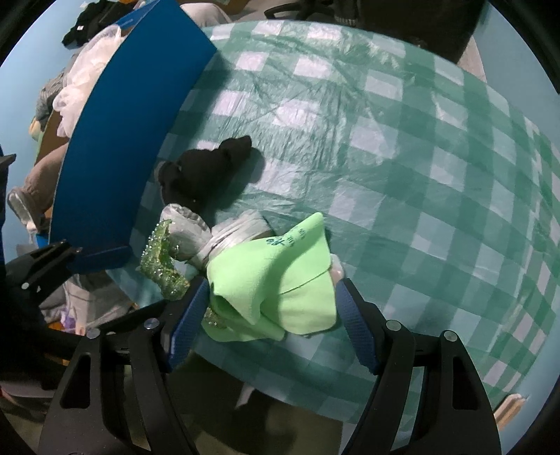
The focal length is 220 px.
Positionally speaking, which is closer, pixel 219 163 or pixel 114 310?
pixel 219 163

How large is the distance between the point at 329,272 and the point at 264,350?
0.294ft

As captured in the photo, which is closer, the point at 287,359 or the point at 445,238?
the point at 445,238

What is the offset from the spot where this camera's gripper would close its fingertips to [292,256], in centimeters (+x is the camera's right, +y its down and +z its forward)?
(1.2, -1.9, 0.1)

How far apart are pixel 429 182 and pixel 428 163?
1.5 cm

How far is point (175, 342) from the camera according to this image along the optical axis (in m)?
0.068

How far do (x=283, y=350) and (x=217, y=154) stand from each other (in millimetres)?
161

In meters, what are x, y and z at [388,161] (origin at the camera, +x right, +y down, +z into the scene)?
(0.086, -0.048, 0.136)

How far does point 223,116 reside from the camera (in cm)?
17.8

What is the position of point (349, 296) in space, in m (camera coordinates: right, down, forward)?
(0.038, 0.034, 0.097)

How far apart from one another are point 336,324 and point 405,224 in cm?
8.9

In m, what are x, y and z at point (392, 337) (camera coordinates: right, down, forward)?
(0.046, 0.042, 0.064)

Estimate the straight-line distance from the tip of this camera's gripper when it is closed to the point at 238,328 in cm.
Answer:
4.9

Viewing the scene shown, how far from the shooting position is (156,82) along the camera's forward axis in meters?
0.159

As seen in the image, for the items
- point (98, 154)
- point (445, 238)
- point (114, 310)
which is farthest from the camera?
point (114, 310)

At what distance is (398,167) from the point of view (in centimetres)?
13.3

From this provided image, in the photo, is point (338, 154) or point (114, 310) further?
point (114, 310)

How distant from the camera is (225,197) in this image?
0.174 meters

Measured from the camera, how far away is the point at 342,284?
10.7 cm

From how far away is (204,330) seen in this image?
179 mm

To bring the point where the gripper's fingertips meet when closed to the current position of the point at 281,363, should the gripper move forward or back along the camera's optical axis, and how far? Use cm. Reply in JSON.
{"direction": "forward", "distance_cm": 2.7}

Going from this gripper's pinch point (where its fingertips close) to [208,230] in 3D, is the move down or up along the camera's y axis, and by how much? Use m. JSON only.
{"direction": "up", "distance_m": 0.034}

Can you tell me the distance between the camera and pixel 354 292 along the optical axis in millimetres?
97

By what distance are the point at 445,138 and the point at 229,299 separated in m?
0.197

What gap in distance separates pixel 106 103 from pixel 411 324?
1.020 feet

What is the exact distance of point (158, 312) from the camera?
0.361ft

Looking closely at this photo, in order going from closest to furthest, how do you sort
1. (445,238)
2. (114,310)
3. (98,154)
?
(445,238), (98,154), (114,310)
